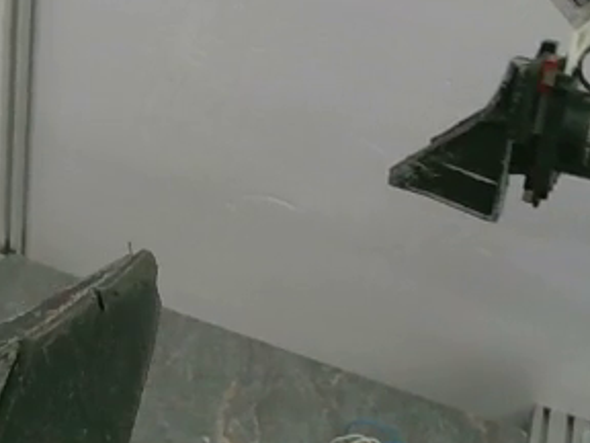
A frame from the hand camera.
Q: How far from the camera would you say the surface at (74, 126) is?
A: It's about 105.1 centimeters away.
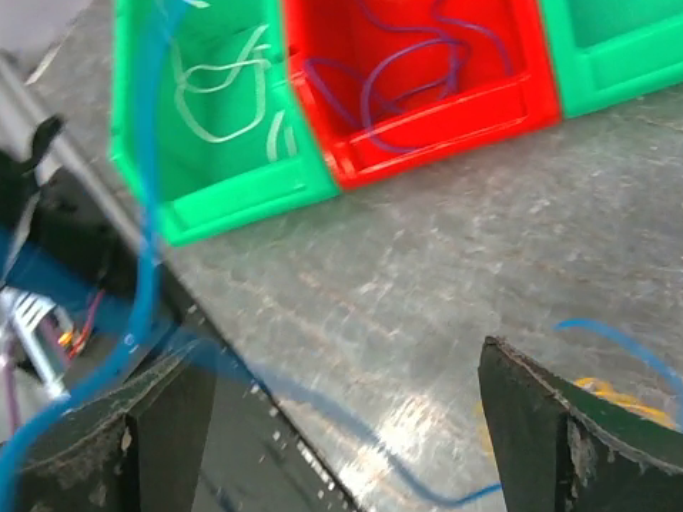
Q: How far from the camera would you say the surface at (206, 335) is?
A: It's about 35.7 centimeters away.
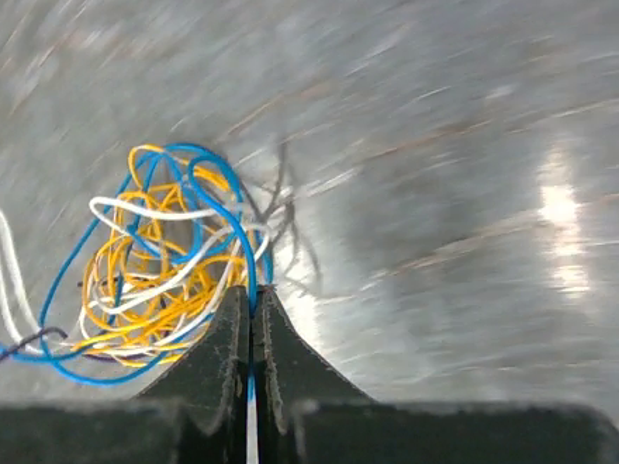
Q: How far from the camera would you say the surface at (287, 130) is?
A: It's about 19.2 centimeters away.
